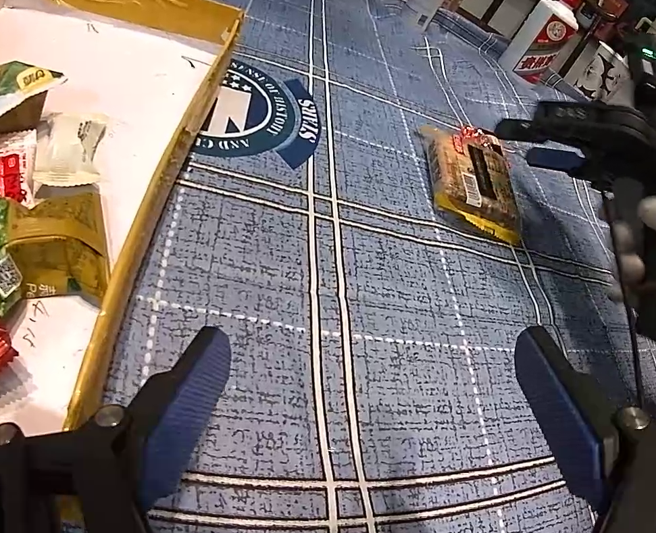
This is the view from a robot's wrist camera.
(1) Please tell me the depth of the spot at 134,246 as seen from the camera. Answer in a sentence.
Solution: The distance from the camera to the spot at 134,246 is 13.2 centimeters.
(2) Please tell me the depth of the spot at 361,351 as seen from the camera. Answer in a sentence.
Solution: The distance from the camera to the spot at 361,351 is 18.8 centimeters.
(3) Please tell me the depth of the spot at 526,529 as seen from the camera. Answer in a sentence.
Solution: The distance from the camera to the spot at 526,529 is 15.6 centimeters.
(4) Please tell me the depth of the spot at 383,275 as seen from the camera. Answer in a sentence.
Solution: The distance from the camera to the spot at 383,275 is 22.0 centimeters.
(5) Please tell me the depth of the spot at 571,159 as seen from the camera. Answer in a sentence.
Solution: The distance from the camera to the spot at 571,159 is 28.9 centimeters.
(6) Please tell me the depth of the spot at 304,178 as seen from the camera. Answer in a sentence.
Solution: The distance from the camera to the spot at 304,178 is 24.2 centimeters.
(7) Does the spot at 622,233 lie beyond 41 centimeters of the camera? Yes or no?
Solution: No.
